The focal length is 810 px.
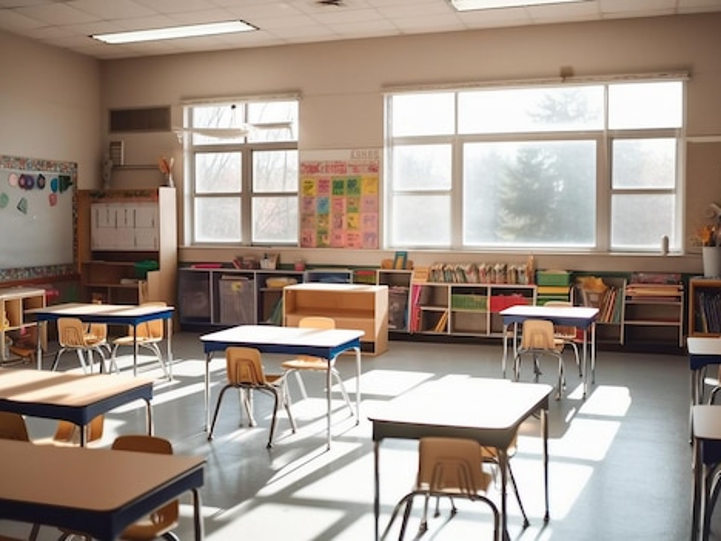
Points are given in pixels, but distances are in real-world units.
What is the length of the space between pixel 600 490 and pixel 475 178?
592 centimetres

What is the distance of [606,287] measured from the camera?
9.13m

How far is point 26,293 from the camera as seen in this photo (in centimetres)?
903

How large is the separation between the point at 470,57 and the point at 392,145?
1.43 meters

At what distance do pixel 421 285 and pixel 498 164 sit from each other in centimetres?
175

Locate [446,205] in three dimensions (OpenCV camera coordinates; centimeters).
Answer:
(106, -80, 1008)

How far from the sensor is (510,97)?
9.74 m

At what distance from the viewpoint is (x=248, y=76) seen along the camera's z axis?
35.3 feet

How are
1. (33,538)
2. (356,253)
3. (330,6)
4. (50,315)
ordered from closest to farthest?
(33,538) → (50,315) → (330,6) → (356,253)

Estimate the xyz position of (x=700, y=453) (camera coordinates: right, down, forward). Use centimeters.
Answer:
(131, 71, 312)

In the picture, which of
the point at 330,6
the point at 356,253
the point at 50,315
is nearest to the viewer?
the point at 50,315

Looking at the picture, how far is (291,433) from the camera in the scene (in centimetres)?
576

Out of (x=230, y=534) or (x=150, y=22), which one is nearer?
(x=230, y=534)

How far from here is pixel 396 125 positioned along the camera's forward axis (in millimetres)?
10199

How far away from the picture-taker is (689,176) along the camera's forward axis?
29.3 feet

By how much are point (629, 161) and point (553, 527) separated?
6.27 meters

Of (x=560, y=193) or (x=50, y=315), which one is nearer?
(x=50, y=315)

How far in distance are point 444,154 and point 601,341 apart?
2930mm

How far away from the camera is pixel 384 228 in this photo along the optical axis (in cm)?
1021

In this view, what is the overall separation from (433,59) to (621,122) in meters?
2.36

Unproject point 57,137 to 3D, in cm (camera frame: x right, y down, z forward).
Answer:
(-391, -171, 1054)

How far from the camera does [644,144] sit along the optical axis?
924 centimetres

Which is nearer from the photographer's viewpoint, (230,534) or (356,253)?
(230,534)
